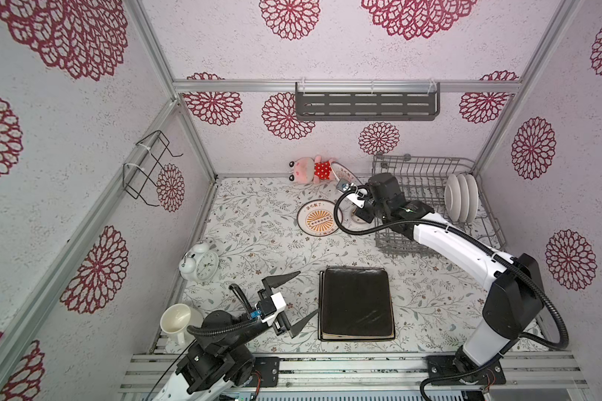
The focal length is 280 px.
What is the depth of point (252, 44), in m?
0.860
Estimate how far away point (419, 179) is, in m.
1.223
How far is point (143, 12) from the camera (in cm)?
78.1
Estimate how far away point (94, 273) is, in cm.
65.6
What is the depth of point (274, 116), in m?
1.058
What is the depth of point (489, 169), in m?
1.205
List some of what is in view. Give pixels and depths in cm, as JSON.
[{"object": "white alarm clock", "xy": [201, 264], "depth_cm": 87.2}]
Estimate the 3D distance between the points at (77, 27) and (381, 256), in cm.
100.7
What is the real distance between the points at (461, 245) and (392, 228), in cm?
15.1
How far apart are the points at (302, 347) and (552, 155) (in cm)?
95.0
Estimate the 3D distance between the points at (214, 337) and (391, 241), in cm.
67.8
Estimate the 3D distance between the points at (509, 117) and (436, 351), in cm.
85.4
